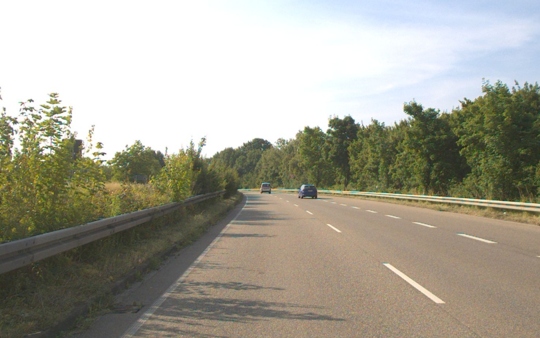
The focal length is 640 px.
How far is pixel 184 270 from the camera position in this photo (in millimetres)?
11544

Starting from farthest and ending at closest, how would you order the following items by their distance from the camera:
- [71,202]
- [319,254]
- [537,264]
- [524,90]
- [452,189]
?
1. [452,189]
2. [524,90]
3. [319,254]
4. [537,264]
5. [71,202]

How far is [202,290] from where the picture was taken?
9376mm

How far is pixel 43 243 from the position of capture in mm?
7766

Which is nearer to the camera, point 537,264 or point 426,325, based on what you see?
point 426,325

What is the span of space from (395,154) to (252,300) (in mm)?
55017

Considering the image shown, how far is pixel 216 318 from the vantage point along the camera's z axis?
750cm

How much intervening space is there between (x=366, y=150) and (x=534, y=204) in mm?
46452

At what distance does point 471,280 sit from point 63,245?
20.8 feet

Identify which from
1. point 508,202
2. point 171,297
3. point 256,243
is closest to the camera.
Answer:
point 171,297

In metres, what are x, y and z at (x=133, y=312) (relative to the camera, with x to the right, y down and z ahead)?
(-1.68, 1.68, 7.90)

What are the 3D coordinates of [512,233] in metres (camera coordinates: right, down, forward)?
(7.77, 1.97, 20.19)

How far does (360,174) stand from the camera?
76.8m

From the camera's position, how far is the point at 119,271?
10.00 meters

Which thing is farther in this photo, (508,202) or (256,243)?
(508,202)

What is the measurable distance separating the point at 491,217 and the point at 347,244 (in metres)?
15.0

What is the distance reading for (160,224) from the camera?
56.5 ft

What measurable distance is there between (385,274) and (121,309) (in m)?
4.85

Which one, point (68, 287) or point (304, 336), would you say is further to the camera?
point (68, 287)

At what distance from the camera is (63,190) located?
9.52 m

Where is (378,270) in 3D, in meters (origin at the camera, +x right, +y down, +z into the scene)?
(1.94, 1.74, 11.36)

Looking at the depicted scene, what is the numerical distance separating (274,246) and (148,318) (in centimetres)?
851

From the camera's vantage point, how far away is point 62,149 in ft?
31.7
